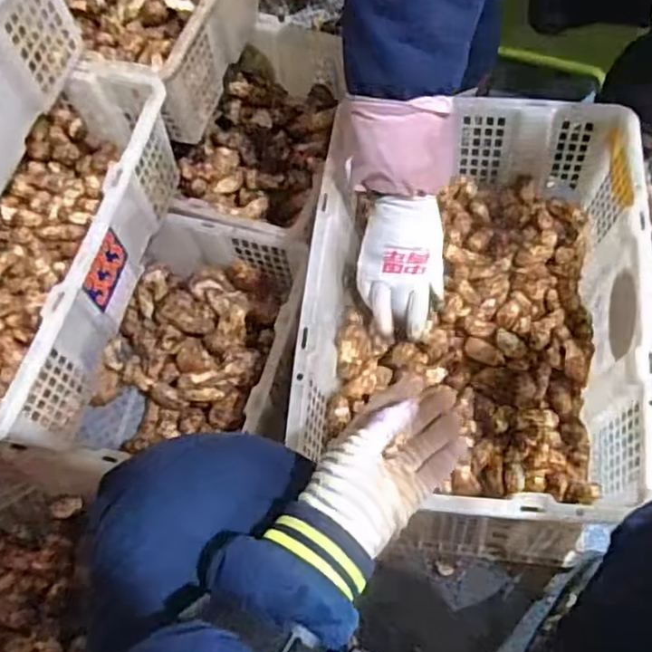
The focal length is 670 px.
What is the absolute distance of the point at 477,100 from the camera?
32.11 inches

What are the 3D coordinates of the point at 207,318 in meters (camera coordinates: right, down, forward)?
(-0.174, -0.010, 1.046)

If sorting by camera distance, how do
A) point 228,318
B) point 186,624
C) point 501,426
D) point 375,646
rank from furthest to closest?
point 228,318 → point 375,646 → point 501,426 → point 186,624

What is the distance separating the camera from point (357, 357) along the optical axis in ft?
2.520

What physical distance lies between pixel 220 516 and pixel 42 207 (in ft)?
1.949

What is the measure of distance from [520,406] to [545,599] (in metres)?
0.287

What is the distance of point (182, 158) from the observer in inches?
45.76

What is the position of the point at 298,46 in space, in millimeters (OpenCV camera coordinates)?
(-42, -478, 1183)

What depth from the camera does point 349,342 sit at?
29.91 inches

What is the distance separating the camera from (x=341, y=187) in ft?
2.535

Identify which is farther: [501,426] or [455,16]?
[501,426]

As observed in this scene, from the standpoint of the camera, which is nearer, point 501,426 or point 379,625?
point 501,426

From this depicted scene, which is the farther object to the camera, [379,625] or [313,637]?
[379,625]

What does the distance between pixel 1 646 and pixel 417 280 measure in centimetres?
69.1

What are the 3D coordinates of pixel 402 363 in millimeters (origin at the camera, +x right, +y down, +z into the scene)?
(92, 45, 783)

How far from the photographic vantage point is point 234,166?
117.2 cm

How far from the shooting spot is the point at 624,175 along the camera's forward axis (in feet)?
2.494

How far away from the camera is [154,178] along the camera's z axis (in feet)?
3.063

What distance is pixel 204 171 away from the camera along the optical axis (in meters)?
1.161

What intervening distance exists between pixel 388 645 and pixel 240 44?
36.38 inches

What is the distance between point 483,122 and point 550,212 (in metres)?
0.160

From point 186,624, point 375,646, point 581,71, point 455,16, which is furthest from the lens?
point 581,71

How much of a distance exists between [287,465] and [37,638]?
1.798ft
